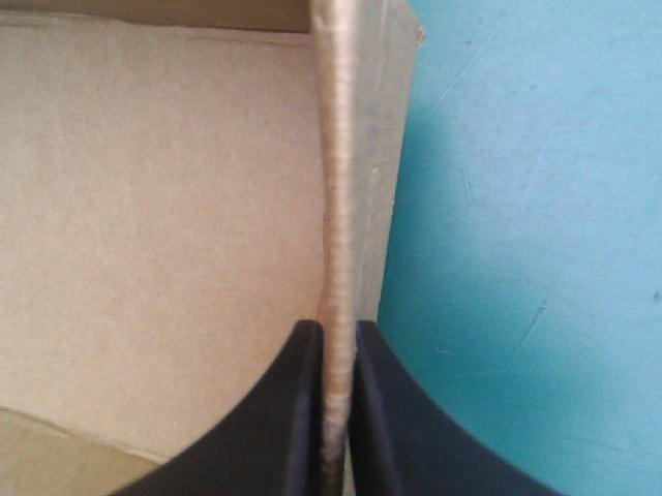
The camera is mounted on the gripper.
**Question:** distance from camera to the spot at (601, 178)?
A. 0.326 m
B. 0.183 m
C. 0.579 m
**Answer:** B.

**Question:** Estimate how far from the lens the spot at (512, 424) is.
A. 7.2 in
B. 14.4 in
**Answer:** A.

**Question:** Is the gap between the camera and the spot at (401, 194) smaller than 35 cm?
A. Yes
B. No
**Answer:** A.

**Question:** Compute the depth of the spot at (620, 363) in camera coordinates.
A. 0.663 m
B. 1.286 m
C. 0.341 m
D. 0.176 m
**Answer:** D.

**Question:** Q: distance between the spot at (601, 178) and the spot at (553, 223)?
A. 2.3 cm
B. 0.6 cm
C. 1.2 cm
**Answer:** A.

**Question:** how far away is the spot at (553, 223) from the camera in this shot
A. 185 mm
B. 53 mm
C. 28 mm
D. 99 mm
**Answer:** A.

